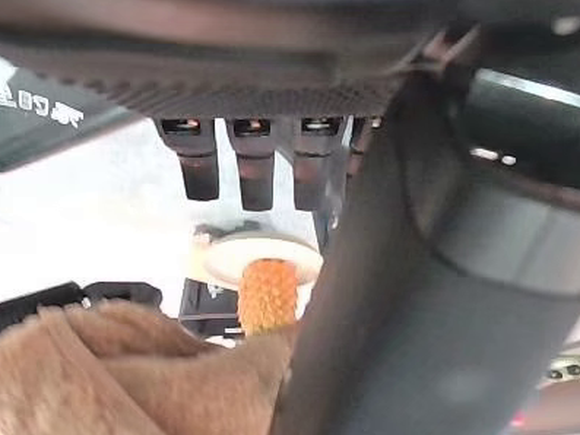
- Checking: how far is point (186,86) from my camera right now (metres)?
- Around 0.076 metres
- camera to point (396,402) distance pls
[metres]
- Around 0.072 metres
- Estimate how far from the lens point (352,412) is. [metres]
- Around 0.076 metres
